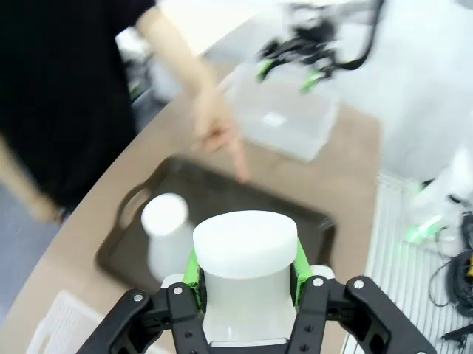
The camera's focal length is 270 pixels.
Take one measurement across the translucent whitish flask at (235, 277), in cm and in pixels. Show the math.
Real span: about 3.7 cm
Edge pixels: (205, 281), (289, 272)
Span in the image = sqrt((289 - 205)^2 + (281 - 272)^2) = 84 px
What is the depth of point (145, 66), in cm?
194.7
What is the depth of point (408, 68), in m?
1.12
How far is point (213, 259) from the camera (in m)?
0.11
